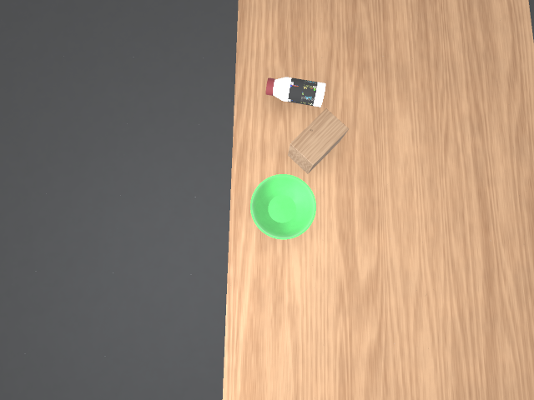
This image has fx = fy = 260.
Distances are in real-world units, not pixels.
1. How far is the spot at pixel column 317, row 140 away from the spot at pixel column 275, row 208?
0.143 metres
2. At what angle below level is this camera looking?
82°
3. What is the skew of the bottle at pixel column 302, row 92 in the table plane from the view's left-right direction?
10°
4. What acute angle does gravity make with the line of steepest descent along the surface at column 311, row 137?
90°
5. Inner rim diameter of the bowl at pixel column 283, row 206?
0.106 metres
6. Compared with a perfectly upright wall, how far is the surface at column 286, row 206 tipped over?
90°
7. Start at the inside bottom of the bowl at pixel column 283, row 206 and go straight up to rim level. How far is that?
0.044 metres
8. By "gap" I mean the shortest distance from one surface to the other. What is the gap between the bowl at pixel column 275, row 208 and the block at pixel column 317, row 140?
0.027 metres
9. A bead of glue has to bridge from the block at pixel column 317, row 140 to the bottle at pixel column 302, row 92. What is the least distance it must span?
0.027 metres
